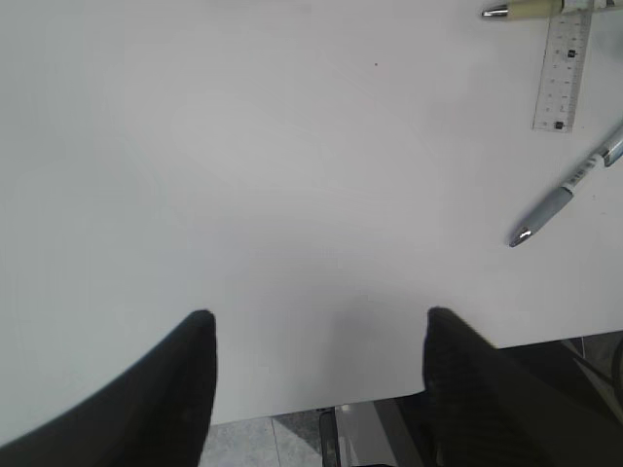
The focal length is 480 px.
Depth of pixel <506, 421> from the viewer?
About 7.5 cm.

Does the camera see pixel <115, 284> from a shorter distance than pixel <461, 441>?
No.

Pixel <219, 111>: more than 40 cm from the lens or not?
No.

